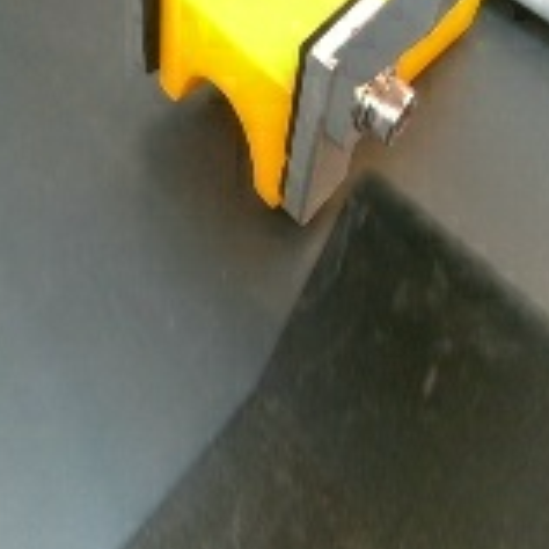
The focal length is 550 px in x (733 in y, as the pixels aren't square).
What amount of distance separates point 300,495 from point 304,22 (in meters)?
0.09

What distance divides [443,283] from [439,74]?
0.10 meters

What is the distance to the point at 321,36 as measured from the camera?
4.37 inches

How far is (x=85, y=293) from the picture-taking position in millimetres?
128

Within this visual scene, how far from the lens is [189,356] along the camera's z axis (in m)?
0.12

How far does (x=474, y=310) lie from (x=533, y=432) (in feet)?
0.05

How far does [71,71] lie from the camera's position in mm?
166

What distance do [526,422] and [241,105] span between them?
0.270 feet

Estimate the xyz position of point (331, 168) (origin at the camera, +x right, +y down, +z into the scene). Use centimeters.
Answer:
(1.3, -1.9, 13.3)

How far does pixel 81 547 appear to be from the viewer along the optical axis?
10.2 centimetres

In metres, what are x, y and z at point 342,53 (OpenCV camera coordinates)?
(0.013, -0.032, 0.107)

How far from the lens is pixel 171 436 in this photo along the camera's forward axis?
4.51 inches

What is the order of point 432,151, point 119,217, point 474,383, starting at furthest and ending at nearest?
1. point 432,151
2. point 119,217
3. point 474,383

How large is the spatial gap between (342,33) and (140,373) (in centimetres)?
6.9

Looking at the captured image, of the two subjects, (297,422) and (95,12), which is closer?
(297,422)

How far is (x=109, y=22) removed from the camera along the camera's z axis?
181 mm

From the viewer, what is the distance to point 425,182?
15.8 centimetres

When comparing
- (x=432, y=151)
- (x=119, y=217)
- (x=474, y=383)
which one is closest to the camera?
(x=474, y=383)

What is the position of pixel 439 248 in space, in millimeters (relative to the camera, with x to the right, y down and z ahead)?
(28, -4, 97)

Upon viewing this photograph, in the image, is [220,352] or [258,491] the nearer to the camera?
[258,491]

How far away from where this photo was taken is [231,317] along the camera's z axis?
0.13m

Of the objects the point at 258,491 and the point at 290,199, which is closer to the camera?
the point at 258,491
